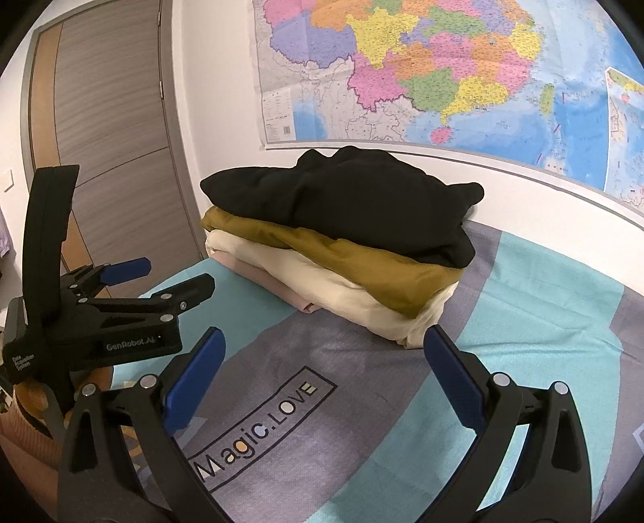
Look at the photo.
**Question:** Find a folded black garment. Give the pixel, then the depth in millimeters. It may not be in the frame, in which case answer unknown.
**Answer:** (354, 200), 230mm

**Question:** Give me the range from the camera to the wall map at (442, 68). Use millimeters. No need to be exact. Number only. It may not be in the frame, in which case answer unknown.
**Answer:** 256

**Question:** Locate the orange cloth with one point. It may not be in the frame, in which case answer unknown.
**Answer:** unknown

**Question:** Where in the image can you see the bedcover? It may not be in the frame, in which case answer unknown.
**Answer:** (523, 302)

